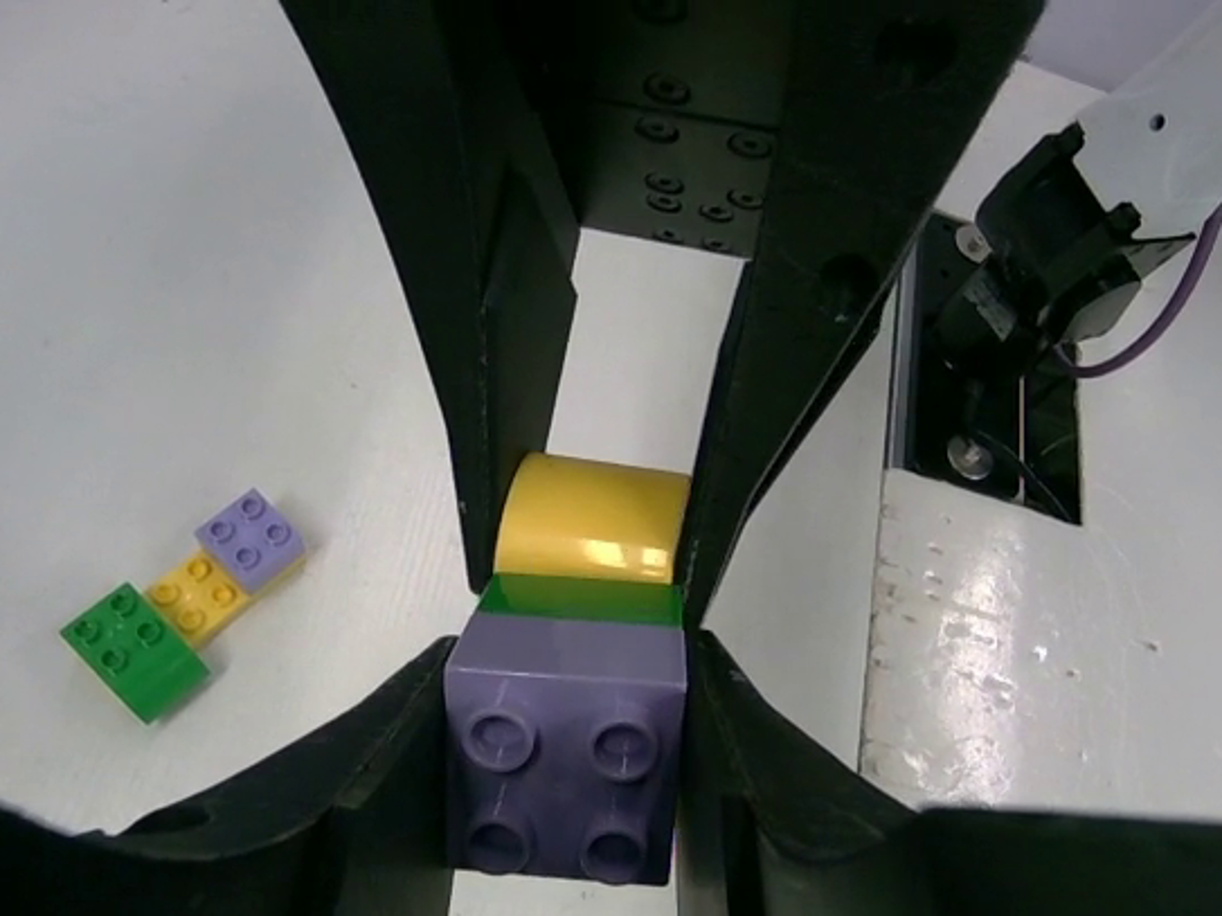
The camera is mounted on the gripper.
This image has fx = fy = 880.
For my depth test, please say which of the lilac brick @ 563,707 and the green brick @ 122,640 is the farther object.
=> The green brick.
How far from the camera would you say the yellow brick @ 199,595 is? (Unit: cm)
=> About 37.7 cm.
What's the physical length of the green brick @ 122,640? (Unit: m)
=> About 0.051 m.
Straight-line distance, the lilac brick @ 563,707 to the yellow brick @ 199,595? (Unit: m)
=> About 0.312 m.
